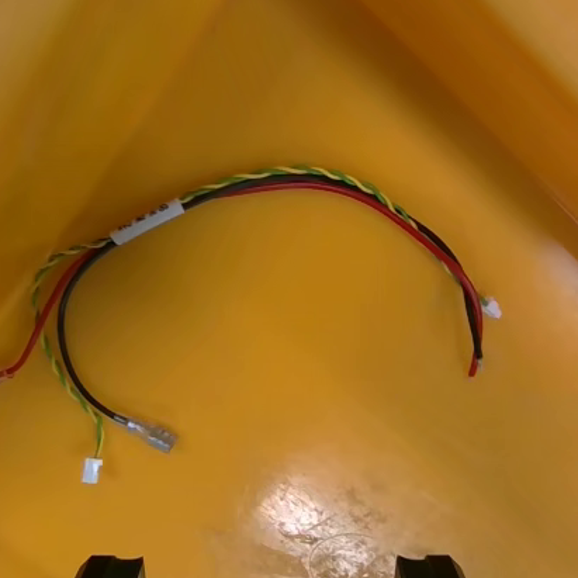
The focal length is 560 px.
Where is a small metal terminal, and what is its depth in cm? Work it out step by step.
Location: (163, 439)
Edge pixels: (132, 421), (172, 445)
Size in pixels = sqrt((172 - 132)^2 + (445 - 421)^2) = 47 px
Real size: about 1.6 cm
Distance from the camera = focal length * real size / size in pixels = 560 * 1.6 / 47 = 19.1 cm
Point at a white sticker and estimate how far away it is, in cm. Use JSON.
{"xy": [162, 214], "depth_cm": 15.7}
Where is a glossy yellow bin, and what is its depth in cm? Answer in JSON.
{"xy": [317, 395], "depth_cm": 17.6}
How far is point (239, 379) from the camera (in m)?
0.177
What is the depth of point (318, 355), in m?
0.171
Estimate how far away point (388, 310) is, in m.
0.163
